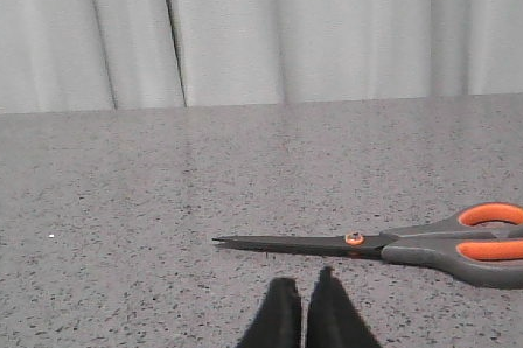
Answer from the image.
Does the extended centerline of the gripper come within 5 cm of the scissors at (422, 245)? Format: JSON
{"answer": false}
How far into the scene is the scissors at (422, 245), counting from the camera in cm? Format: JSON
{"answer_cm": 30.9}
